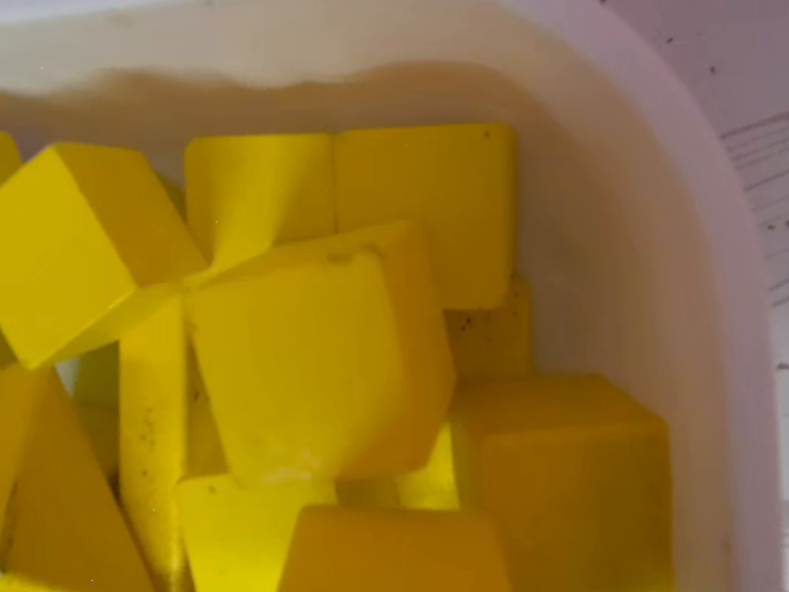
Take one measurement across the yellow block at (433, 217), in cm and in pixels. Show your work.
True span ≈ 3.1 cm
Endpoints: (338, 221), (515, 215)
Apparent span = √((515 − 338)² + (221 − 215)²) = 177 px
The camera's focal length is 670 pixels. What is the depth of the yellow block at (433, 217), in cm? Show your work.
Distance = focal length × true span ÷ apparent span = 670 × 3.1 ÷ 177 = 11.7 cm
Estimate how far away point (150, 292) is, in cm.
10.9
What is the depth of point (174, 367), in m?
0.130
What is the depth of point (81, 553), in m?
0.121
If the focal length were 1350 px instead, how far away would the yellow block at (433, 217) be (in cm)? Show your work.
Distance = focal length × true span ÷ apparent span = 1350 × 3.1 ÷ 177 = 23.6 cm
